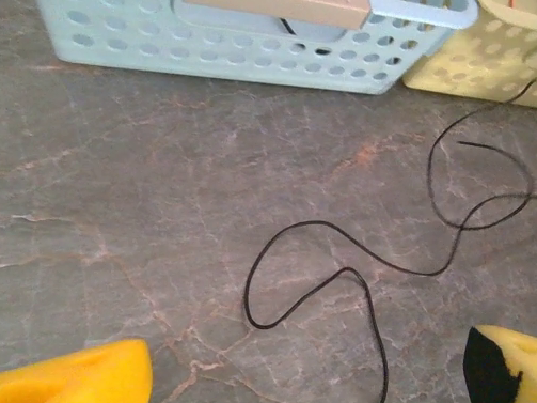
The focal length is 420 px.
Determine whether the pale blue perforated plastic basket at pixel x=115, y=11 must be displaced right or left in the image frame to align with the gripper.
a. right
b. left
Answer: a
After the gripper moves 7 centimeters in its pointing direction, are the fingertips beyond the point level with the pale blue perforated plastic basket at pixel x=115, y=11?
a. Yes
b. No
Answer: b
